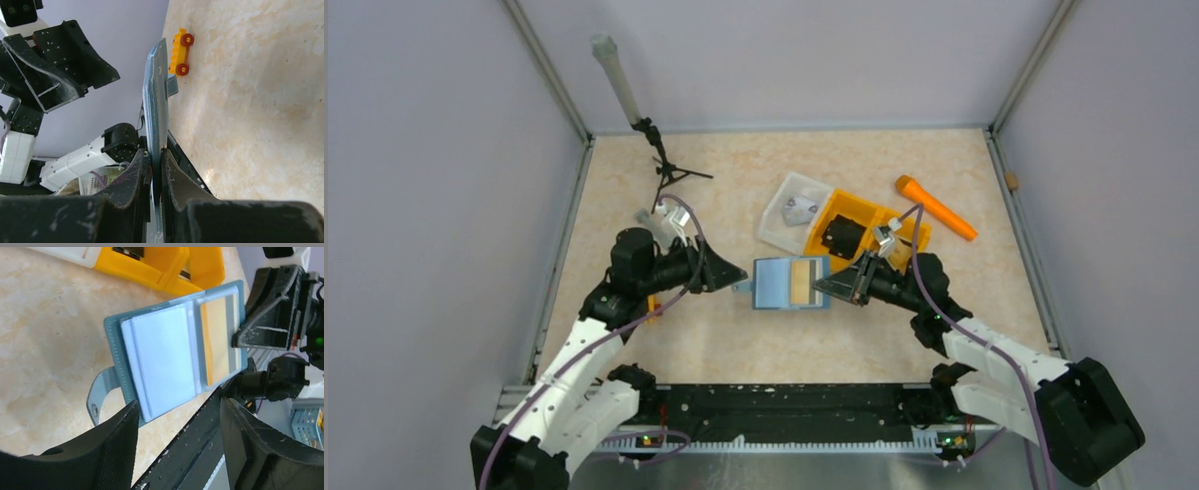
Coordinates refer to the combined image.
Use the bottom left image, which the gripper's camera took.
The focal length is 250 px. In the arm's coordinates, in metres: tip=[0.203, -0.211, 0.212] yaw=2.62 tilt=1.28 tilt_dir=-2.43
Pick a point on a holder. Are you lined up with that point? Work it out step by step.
Holder: at (165, 360)
Where the gripper would land, going straight down: (49, 419)
Error right in the image ≈ 0.034 m
Error up in the image ≈ 0.046 m
Image right, in the arm's axes = (cos(yaw), sin(yaw)) = (cos(2.62), sin(2.62)) = (-0.867, 0.498)
Image up, in the arm's axes = (-sin(yaw), cos(yaw)) = (-0.498, -0.867)
Move = error right × image right + error up × image up = 0.034 × (-0.867, 0.498) + 0.046 × (-0.498, -0.867) = (-0.052, -0.023) m
New position = tip + move = (0.203, -0.211) + (-0.052, -0.023) = (0.151, -0.234) m
Distance to move = √((-0.052)² + (-0.023)²) = 0.057 m
Lined up (within 0.02 m)? 0.057 ≥ 0.02, so no
